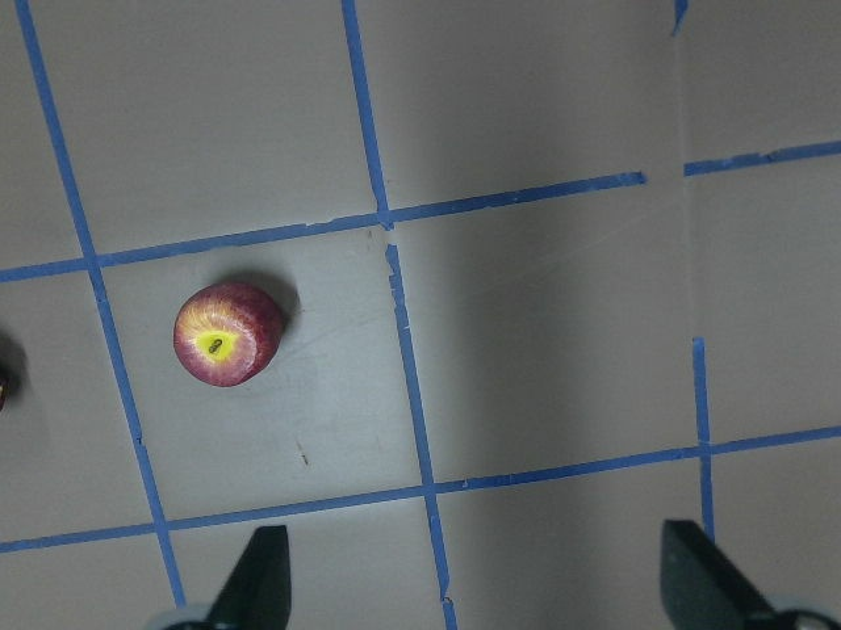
Input: Lateral shift needed to align the end effector with the red apple near (x=227, y=332)?
Output: 6.1 in left
Input: After going 20 in forward, am I still short of the red apple near (x=227, y=332)? Yes or no?
Output: no
